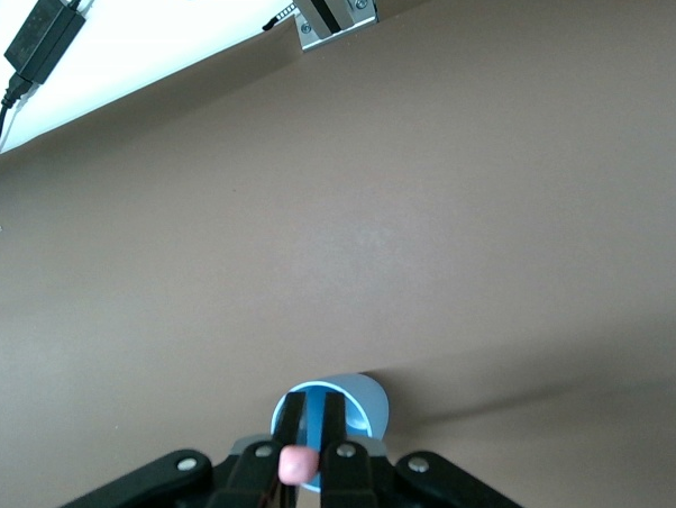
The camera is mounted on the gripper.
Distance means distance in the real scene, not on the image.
I'm wondering how far point (x=631, y=442) is from point (x=99, y=199). 60.0cm.
Is it point (x=323, y=481) or point (x=502, y=364) that's closer to the camera? Point (x=323, y=481).
How far is point (x=84, y=300) located from point (x=184, y=37)? 33.4cm.
Work out how far point (x=283, y=178) is from the camera's viewpoint. 45.1cm.
Need the closer of point (x=84, y=300) and point (x=631, y=442) to the camera. Point (x=631, y=442).
Please tell me the depth of point (x=99, y=199) as seen from the camera. 53.3cm.
How far do you reckon point (x=323, y=481) is from point (x=283, y=178)? 37.7cm.
Is it more than 110cm from the camera to point (x=184, y=37)? Answer yes or no. No.
